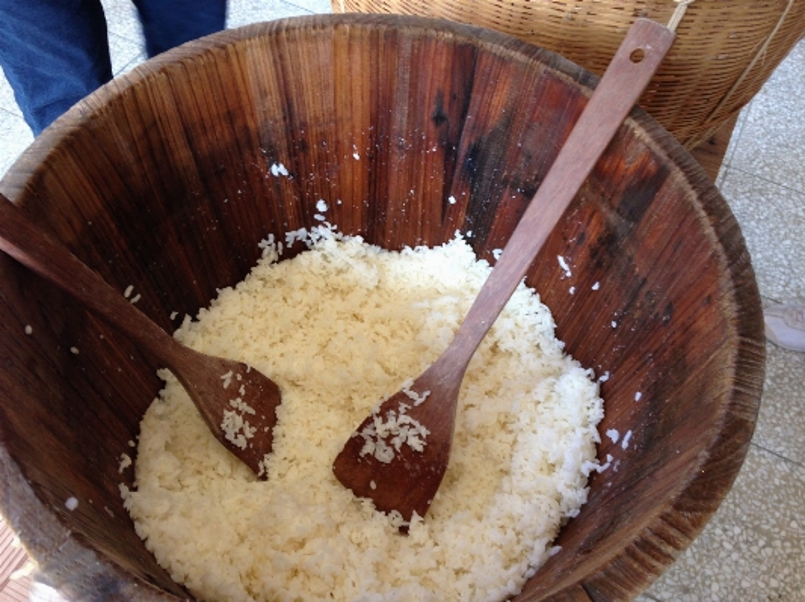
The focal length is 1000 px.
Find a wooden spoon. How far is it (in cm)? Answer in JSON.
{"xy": [518, 255], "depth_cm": 65.3}
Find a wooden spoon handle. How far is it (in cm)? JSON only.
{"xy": [568, 172], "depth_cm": 64.0}
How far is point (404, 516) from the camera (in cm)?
65.9
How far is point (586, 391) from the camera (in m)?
0.694
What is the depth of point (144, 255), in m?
0.689
